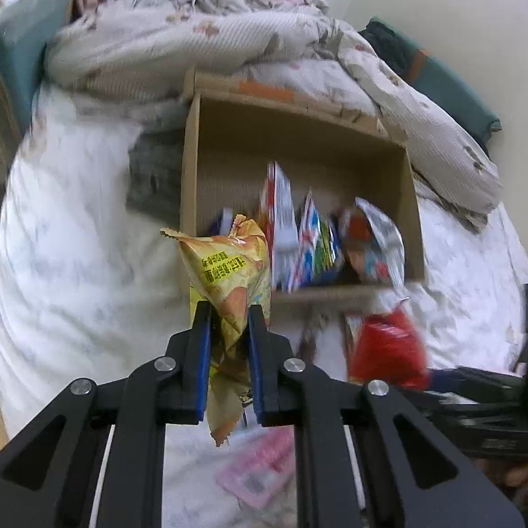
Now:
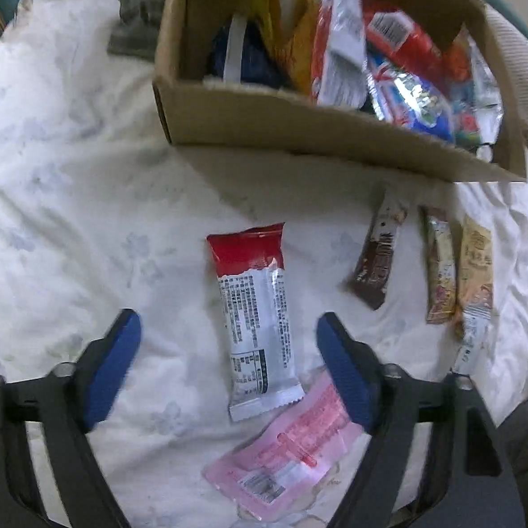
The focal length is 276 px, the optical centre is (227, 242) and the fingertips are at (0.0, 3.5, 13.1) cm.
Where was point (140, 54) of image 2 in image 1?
[151, 212]
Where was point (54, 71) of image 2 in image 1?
[86, 217]
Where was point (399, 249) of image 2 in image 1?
[322, 344]
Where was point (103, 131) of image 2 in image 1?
[135, 278]
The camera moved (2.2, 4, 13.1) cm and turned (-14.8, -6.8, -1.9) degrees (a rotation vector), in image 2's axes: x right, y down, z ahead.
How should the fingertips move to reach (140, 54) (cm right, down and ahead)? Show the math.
Same point in image 1: (151, 212)
Lens distortion: too large to triangulate
Estimated depth ≈ 18.4 cm
Right of the camera ≈ -7.3 cm
Down from the camera ≈ -15.9 cm
From the fingertips = (right, down, depth) − fingertips = (-7.3, -15.9, 18.4) − (0.0, 3.5, 13.1) = (-7.3, -19.4, 5.3) cm
Between the fingers? no
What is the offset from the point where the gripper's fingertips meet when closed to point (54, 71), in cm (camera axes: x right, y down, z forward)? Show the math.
Same point in image 1: (86, 217)
Lens distortion: too large to triangulate
Estimated depth ≈ 17.6 cm
Right of the camera ≈ -15.7 cm
Down from the camera ≈ -15.5 cm
From the fingertips = (right, down, depth) − fingertips = (-15.7, -15.5, 17.6) − (0.0, 3.5, 13.1) = (-15.7, -19.0, 4.5) cm
Between the fingers? no
